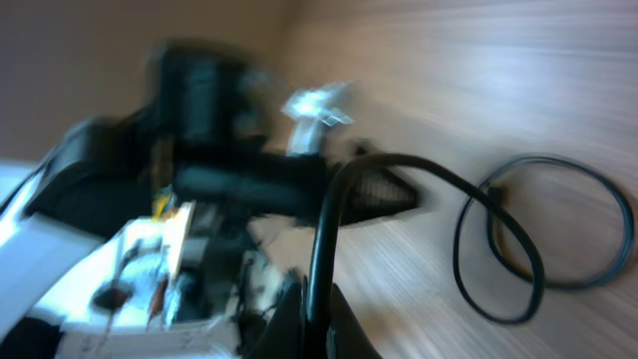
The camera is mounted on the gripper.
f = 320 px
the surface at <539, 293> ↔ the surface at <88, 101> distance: 35.2 inches
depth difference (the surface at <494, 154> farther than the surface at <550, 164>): 1.7 inches
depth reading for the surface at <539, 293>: 11.1 inches
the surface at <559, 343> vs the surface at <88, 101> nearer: the surface at <559, 343>
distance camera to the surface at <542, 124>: 11.5 inches
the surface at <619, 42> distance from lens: 10.0 inches
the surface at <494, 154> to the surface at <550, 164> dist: 2.1 inches
